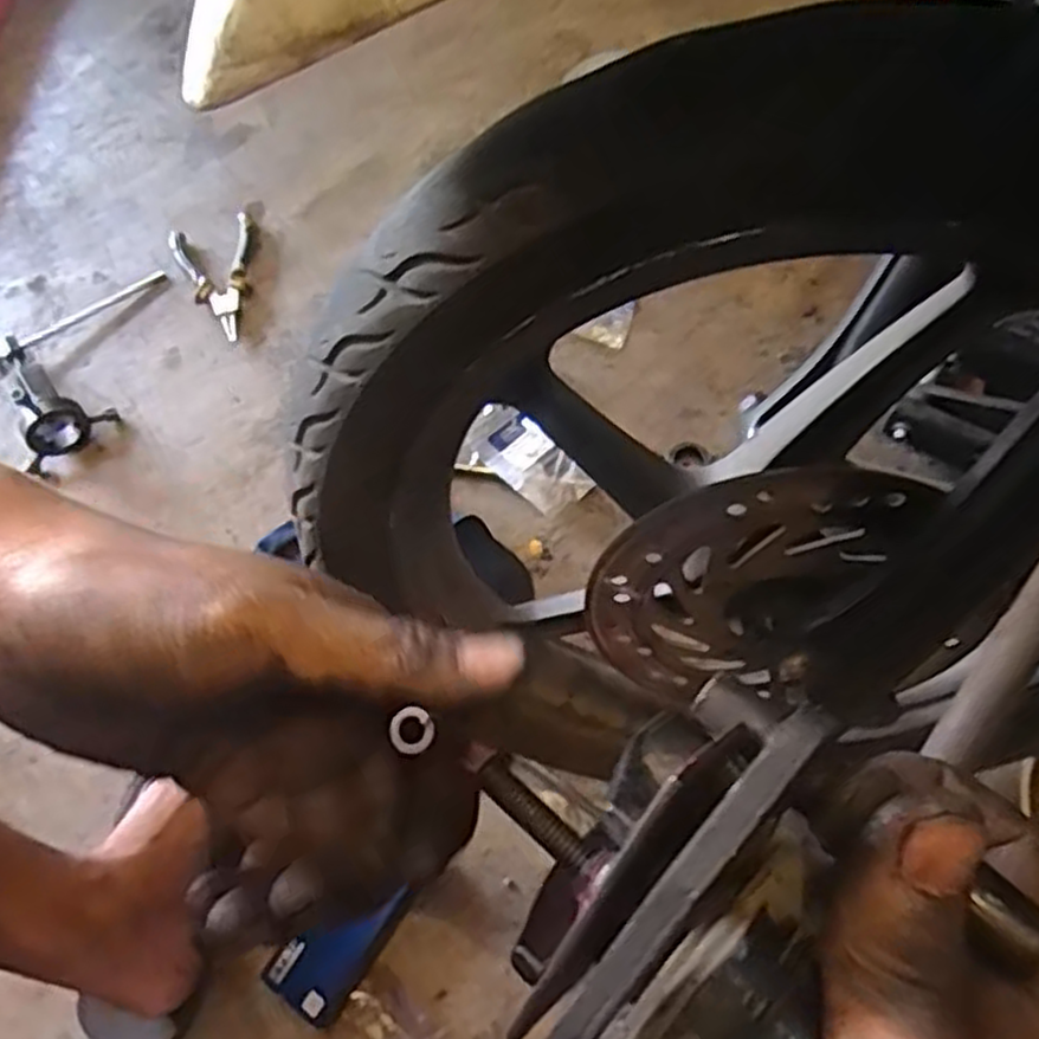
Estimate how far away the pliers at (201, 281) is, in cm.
86.2
